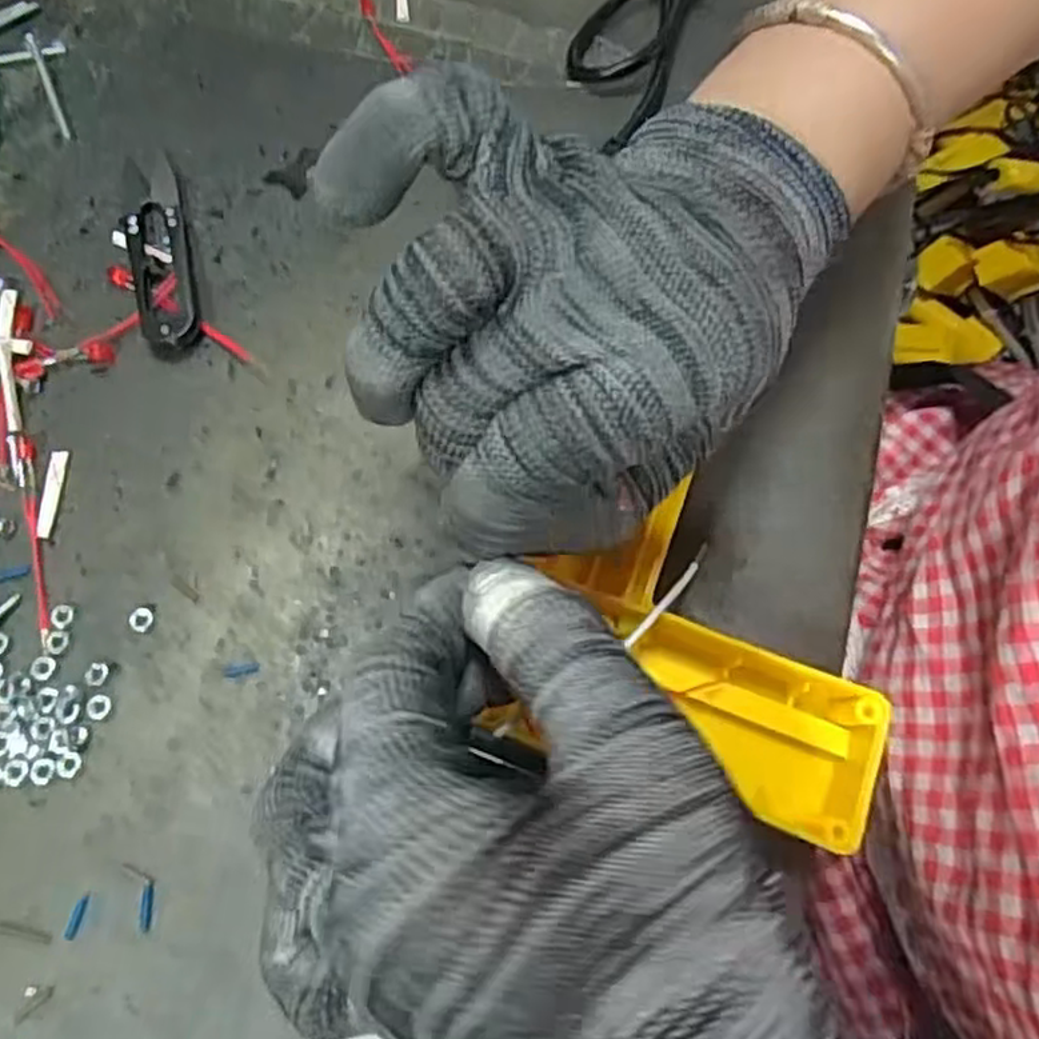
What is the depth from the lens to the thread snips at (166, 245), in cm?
31.8
